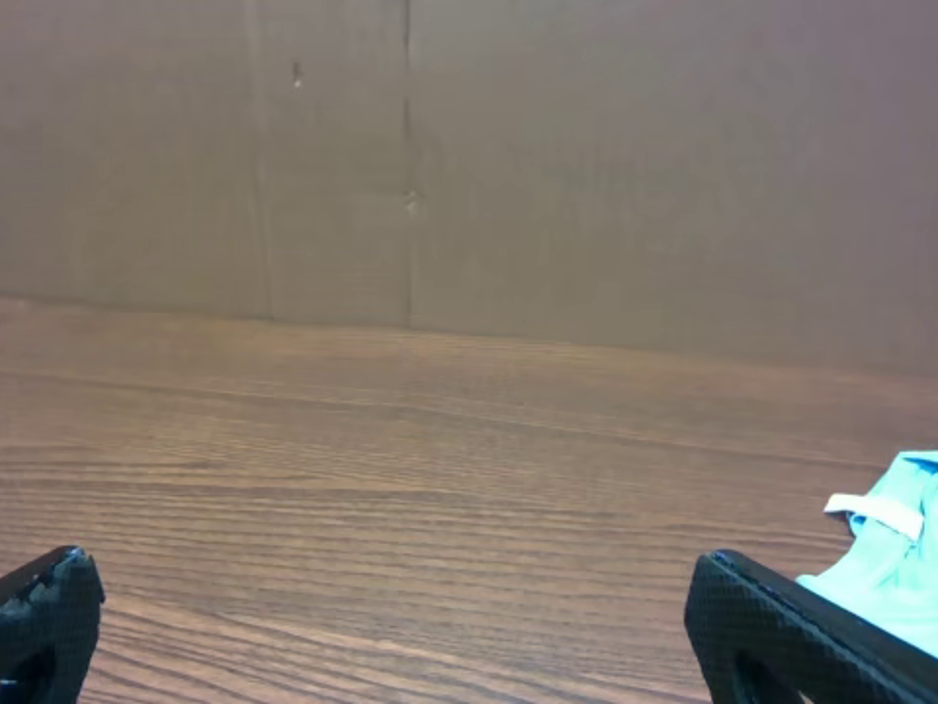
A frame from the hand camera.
[request] what sideways move puts the gripper in line with the cloth near x=935, y=587, in inches? Use signs: + is left.
[reply] -11.1
[request] how much further does the gripper need to advance to be level with the cloth near x=935, y=587
Report lengths in inches.
[reply] 7.0
[request] Which direction along the image's vertical axis must the gripper shift to point at the cloth near x=935, y=587?
[reply] down
